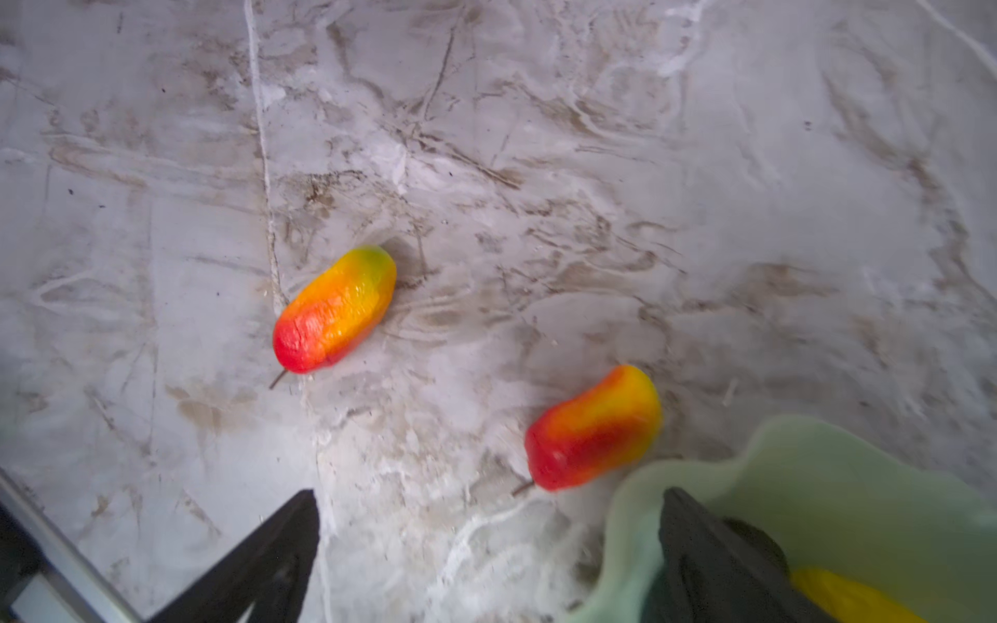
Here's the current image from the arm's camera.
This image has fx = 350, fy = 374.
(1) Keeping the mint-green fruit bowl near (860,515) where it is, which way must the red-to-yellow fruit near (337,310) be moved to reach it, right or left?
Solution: Right
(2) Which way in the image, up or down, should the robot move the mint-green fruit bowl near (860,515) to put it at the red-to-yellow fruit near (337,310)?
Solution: Up
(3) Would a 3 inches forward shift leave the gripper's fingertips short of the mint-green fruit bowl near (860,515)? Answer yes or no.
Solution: No
